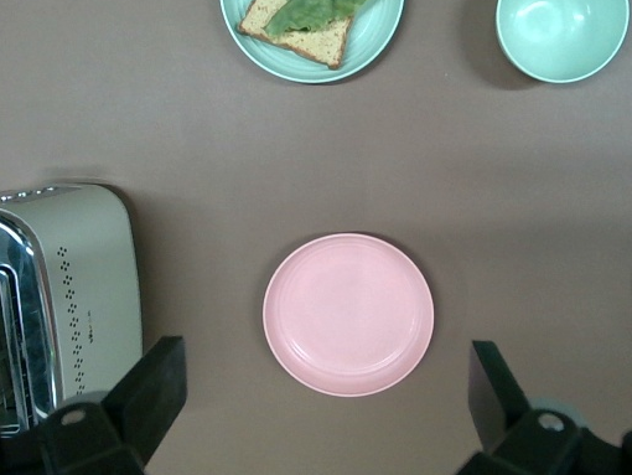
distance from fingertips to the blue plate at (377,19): 43.7 centimeters.
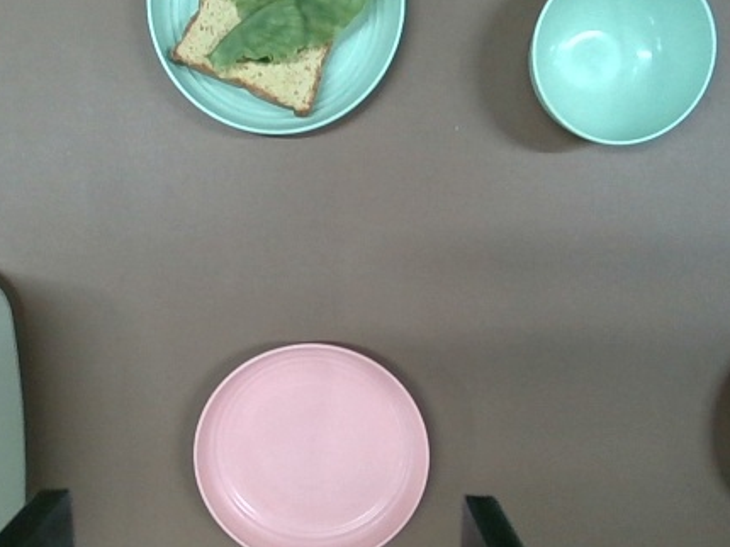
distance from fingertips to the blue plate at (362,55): 43.2 centimeters.
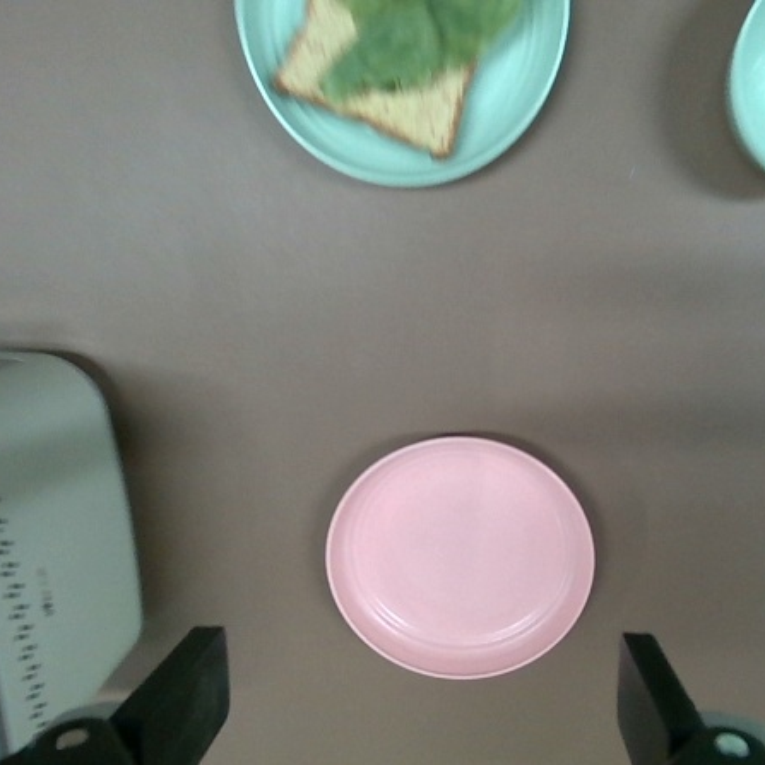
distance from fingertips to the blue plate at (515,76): 37.4 centimeters.
